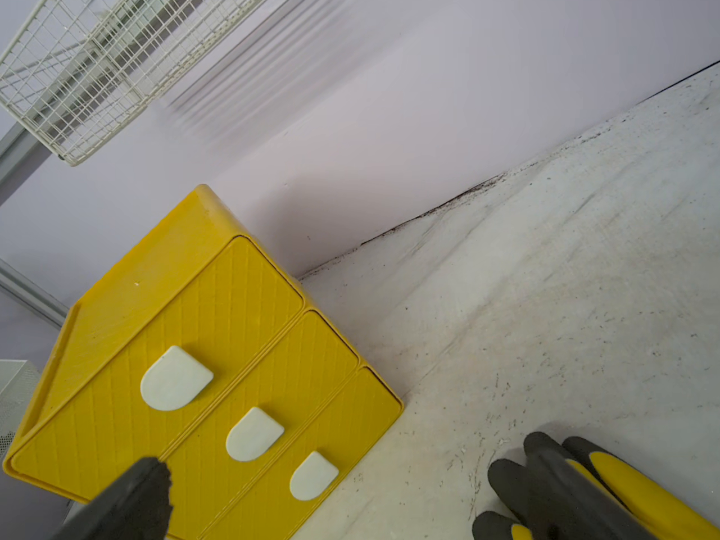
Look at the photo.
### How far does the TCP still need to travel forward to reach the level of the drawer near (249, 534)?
120mm

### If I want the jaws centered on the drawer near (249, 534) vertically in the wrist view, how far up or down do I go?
241mm down

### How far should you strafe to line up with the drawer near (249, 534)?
78mm to the left

